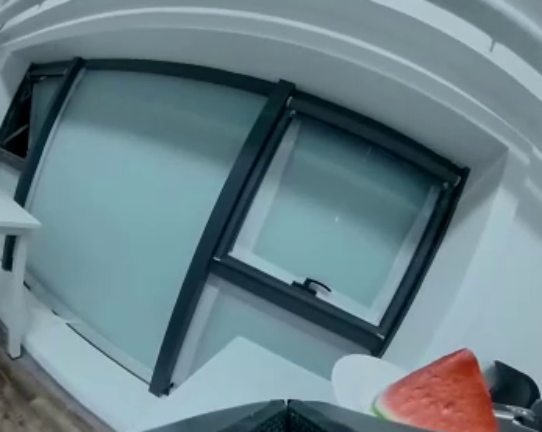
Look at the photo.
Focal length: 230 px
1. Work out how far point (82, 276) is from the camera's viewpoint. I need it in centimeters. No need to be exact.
119 centimeters.
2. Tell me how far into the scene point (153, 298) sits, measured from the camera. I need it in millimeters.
1096 millimeters.
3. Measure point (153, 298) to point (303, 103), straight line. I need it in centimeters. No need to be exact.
117 centimeters.
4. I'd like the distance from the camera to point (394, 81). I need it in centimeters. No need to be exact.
75 centimeters.
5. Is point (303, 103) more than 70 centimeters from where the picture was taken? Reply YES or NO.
YES.
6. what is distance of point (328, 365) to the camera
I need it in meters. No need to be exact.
0.90 meters.
